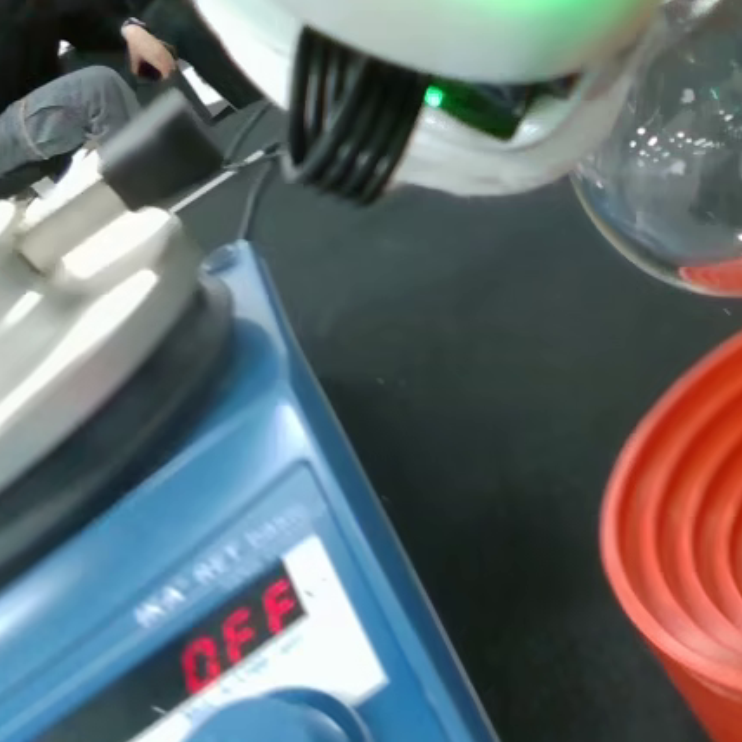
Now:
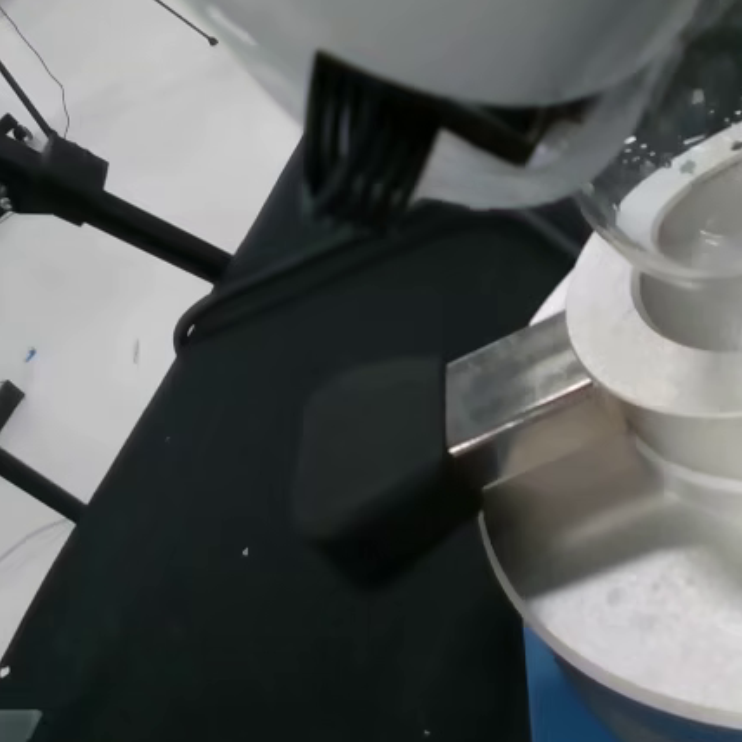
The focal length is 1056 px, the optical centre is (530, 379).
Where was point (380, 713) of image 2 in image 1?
out of view
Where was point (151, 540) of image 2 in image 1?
out of view
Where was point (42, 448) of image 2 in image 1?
out of view
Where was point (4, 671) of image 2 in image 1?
out of view
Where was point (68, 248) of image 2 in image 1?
out of view
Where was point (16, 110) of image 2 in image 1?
out of view
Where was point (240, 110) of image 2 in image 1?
out of view
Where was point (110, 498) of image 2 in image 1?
out of view
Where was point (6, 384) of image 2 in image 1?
out of view
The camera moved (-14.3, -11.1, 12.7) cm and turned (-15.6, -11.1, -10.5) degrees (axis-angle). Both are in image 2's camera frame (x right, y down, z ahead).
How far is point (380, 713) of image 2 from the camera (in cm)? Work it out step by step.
Same point in image 1: out of view, so can't triangulate
Depth ≈ 30.0 cm
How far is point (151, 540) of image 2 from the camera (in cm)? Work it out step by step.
Same point in image 1: out of view, so can't triangulate
Depth ≈ 41.0 cm
